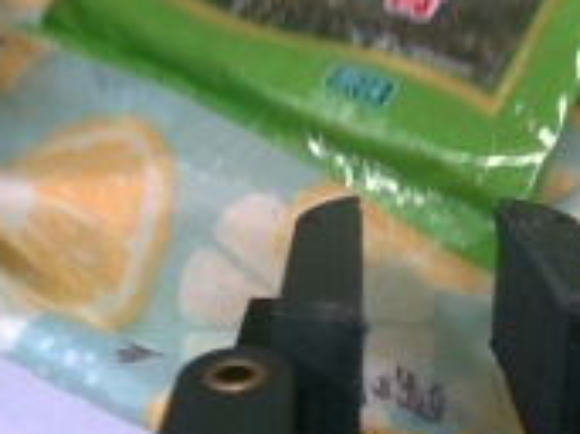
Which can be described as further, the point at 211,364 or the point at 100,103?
the point at 100,103

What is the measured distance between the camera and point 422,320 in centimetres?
10.8

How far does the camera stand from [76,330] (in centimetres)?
10.2

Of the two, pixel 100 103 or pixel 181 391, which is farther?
pixel 100 103

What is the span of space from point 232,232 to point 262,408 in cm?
5.3

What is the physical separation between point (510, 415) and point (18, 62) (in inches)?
4.30

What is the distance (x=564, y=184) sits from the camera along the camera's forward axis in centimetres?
13.5

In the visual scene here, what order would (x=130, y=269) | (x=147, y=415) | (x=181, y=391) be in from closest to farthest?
1. (x=181, y=391)
2. (x=147, y=415)
3. (x=130, y=269)

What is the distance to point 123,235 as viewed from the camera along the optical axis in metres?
0.126

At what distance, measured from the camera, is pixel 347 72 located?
0.135m

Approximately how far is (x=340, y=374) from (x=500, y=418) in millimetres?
36

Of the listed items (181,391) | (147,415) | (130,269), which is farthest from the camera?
(130,269)

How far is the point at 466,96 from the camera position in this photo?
0.417 ft

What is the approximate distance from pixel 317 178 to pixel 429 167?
2.0 cm

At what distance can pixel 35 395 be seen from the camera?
0.456ft

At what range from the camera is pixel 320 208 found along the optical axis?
9.4 centimetres

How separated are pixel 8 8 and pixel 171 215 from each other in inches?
2.59

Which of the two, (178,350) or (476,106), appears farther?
(476,106)

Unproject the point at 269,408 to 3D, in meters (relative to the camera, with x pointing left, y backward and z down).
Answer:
(0.002, -0.063, 0.016)

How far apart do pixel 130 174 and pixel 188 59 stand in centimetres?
2.7

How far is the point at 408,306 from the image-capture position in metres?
0.113

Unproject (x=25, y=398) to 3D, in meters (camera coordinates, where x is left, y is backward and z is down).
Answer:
(0.047, -0.139, 0.033)

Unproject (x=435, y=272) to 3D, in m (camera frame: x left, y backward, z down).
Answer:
(-0.025, -0.122, 0.009)
